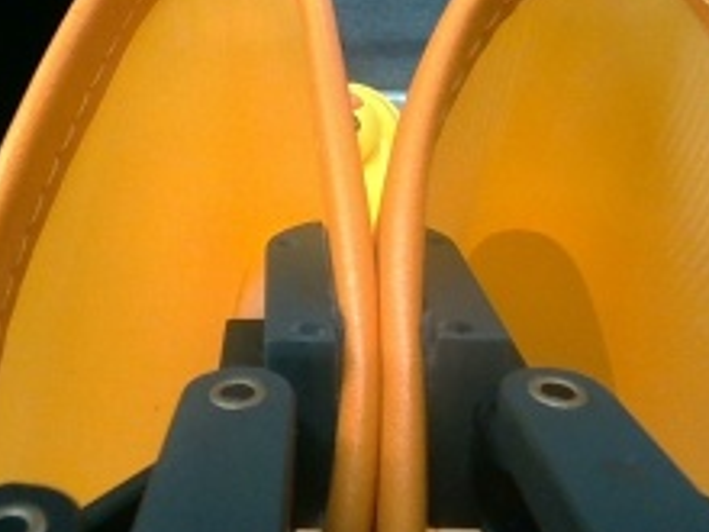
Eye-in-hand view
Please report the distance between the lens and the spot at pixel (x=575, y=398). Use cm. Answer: It's 7.6 cm away.
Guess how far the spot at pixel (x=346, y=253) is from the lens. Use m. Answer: Estimated at 0.095 m.
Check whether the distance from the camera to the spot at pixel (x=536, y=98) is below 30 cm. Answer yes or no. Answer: yes
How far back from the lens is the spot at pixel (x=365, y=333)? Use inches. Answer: Somewhere near 3.5 in.
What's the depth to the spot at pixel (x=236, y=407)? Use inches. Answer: Close to 2.9 in.
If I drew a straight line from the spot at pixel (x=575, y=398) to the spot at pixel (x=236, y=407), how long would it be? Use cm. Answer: It's about 3.5 cm.
